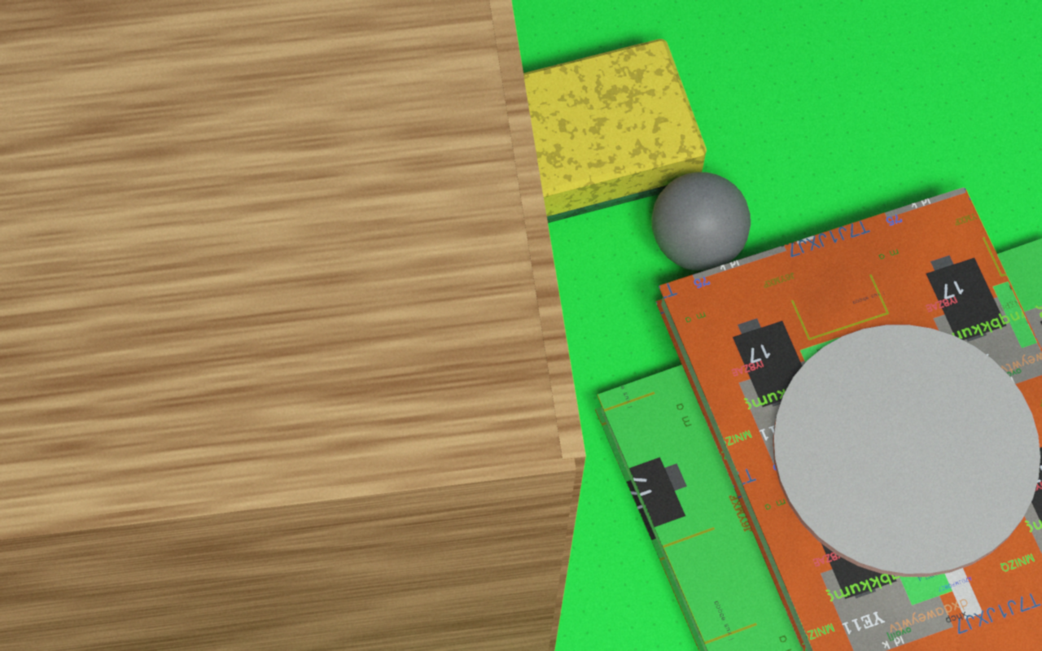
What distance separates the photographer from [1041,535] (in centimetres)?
111.8

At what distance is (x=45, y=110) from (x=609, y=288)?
36.7cm

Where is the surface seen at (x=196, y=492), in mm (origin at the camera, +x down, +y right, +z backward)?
(47, -91, -823)

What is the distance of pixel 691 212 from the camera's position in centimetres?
116.0

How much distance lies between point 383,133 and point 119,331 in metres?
0.099

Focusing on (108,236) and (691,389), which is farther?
(691,389)

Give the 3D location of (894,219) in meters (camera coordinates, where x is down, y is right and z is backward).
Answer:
(-0.042, 0.149, -1.169)

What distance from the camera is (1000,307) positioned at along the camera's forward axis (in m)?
1.155

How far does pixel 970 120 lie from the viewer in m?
1.225

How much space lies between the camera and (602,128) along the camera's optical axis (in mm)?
1184

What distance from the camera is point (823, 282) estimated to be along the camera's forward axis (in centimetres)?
115.7

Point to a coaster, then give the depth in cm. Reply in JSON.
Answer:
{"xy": [906, 451], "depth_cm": 112.5}

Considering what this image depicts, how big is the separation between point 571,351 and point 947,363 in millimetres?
150

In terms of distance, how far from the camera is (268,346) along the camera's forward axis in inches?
33.13

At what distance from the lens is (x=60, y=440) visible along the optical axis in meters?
0.828

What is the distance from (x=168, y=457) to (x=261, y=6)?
5.82 inches

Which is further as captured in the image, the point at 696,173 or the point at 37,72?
the point at 696,173

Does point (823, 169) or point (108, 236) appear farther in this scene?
point (823, 169)
